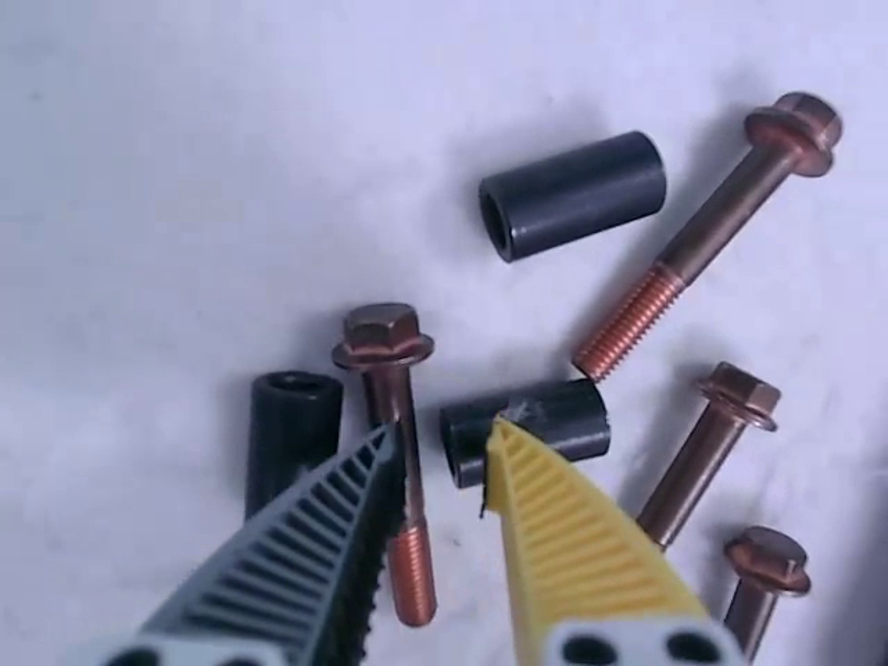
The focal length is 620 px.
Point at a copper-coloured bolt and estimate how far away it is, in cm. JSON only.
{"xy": [744, 401], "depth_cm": 14.1}
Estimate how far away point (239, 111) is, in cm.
12.5
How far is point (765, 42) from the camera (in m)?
0.14
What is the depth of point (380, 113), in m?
0.13
